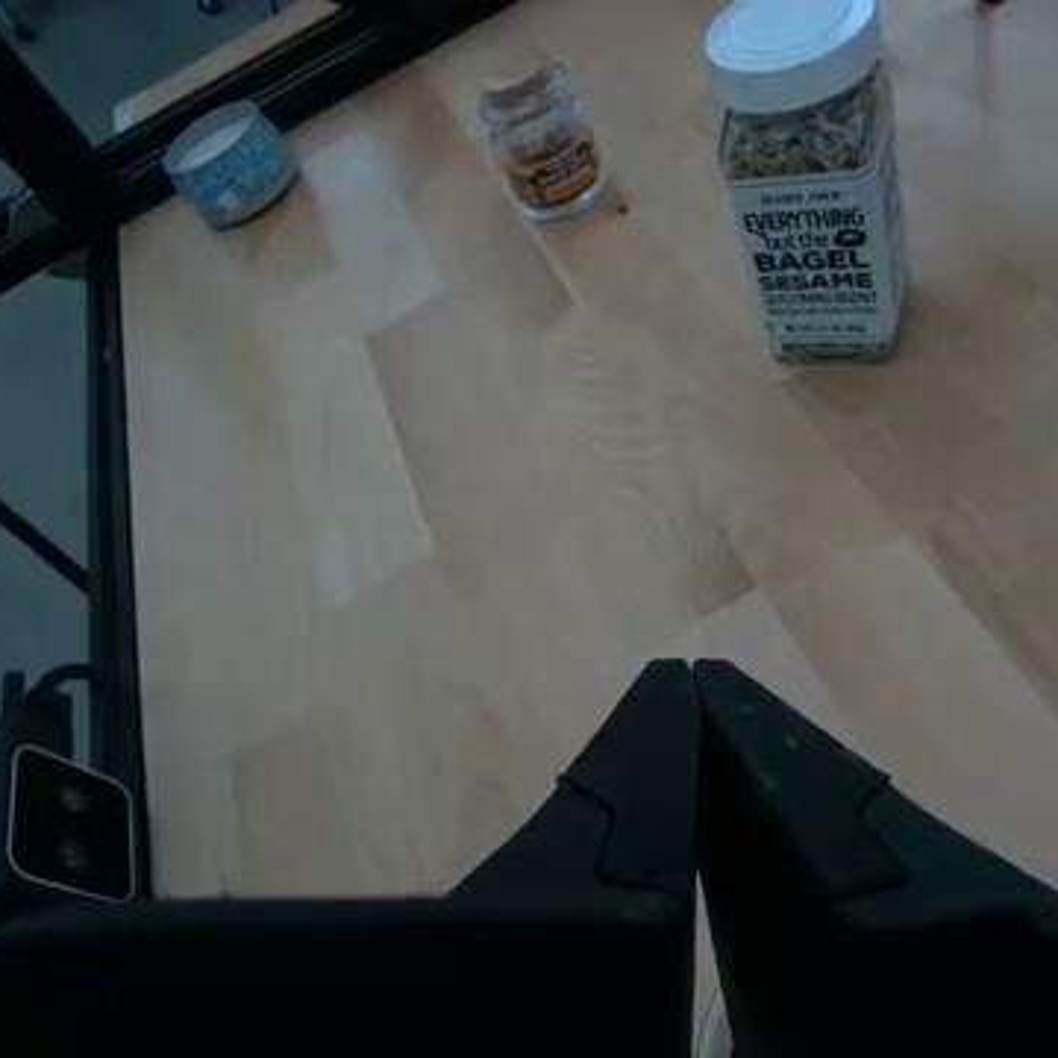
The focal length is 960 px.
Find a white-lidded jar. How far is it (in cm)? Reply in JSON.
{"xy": [792, 48], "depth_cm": 23.7}
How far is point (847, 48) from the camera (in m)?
0.233
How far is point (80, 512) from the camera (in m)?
0.419
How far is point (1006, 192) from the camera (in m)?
0.338
